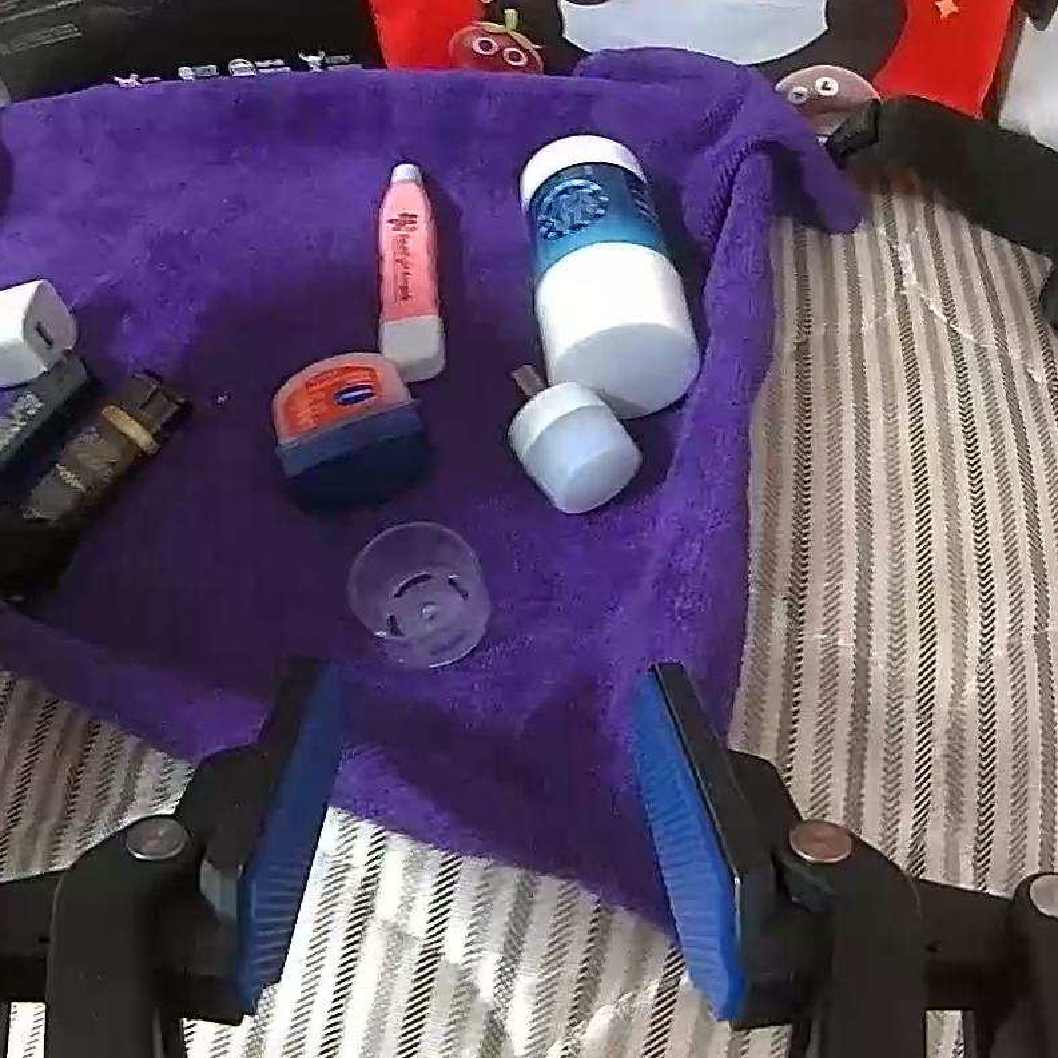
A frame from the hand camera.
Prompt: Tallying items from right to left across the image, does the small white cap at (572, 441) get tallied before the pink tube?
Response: yes

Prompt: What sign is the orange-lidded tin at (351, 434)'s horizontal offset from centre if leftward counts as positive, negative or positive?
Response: positive

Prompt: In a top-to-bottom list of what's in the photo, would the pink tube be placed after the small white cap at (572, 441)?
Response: no

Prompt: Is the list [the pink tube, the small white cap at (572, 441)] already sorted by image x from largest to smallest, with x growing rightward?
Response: no

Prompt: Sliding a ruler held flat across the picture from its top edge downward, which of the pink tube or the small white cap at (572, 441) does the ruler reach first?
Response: the pink tube

